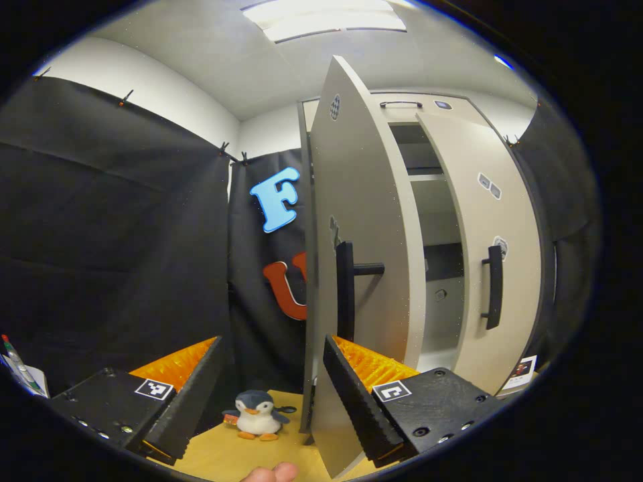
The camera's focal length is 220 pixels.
In camera coordinates, pixel (231, 159) has a depth of 1108 millimetres.
In the real scene, pixel (231, 159) and pixel (437, 201) are separated by 1114 millimetres, point to point.
Along the camera's viewing axis, pixel (437, 201) is 508 millimetres out.
From the lens, pixel (418, 176) is about 400 millimetres away.
The range from the camera to pixel (195, 258) is 783 millimetres.
